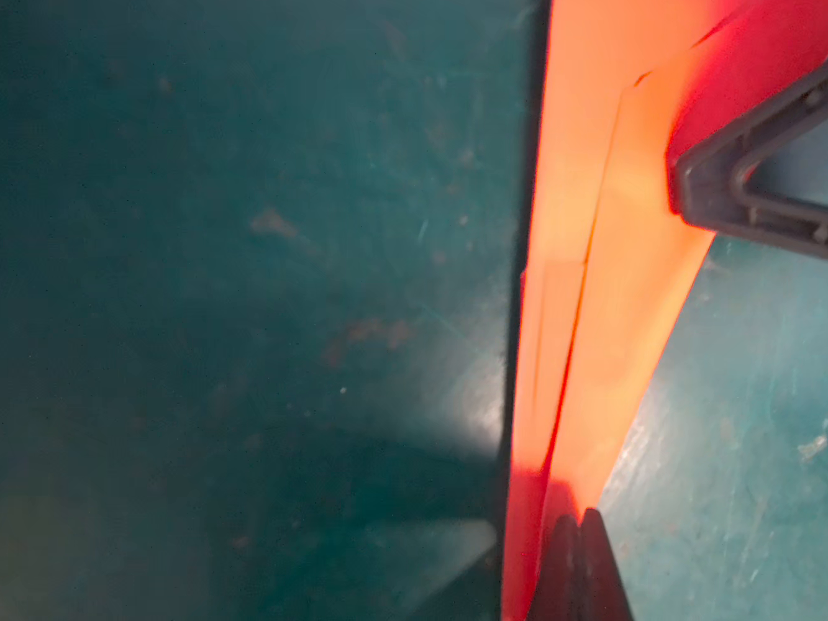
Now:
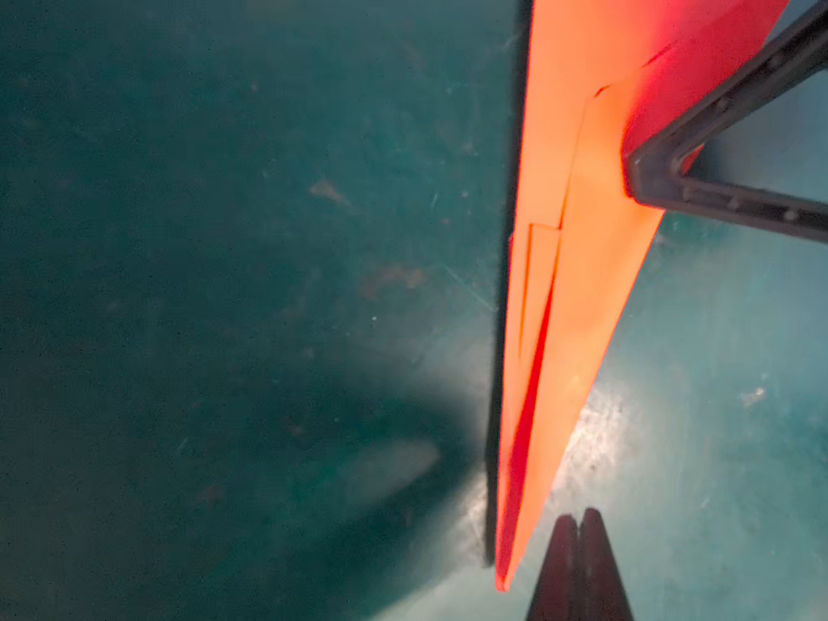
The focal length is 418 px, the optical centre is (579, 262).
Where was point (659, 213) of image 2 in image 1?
[711, 235]
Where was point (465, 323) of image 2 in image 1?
[464, 387]
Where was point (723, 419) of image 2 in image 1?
[778, 477]
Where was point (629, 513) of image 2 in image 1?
[666, 595]
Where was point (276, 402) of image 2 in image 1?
[211, 507]
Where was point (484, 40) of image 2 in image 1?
[489, 14]
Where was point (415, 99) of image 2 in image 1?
[395, 96]
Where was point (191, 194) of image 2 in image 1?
[76, 237]
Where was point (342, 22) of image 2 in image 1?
out of view
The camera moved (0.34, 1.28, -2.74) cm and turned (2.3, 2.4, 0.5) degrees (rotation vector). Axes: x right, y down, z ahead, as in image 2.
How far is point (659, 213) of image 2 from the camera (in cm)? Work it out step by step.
In image 1: (711, 235)
Lens distortion: small
Corrected for the turn = (711, 235) rotated by (-2.3, -2.4, -0.5) degrees = (692, 251)
Parallax in y = 251 - 213 = 38 px
Pixels from centre = 251 - 262 = -11 px
Depth = (focal length * move down - pixels from centre * move ahead) / parallax = (418 * 1.28 - (-11) * (-2.74)) / 38 = (535.04 - 30.14) / 38 = 504.9 / 38 = 13.3 cm
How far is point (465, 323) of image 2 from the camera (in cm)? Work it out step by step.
In image 1: (464, 387)
Lens distortion: small
Corrected for the turn = (464, 387) rotated by (-2.3, -2.4, -0.5) degrees = (444, 408)
Parallax in y = 408 - 323 = 85 px
Pixels from centre = 408 - 262 = 146 px
Depth = (focal length * move down - pixels from centre * move ahead) / parallax = (418 * 1.28 - 146 * (-2.74)) / 85 = (535.04 - (-400.04)) / 85 = 935.08 / 85 = 11.0 cm
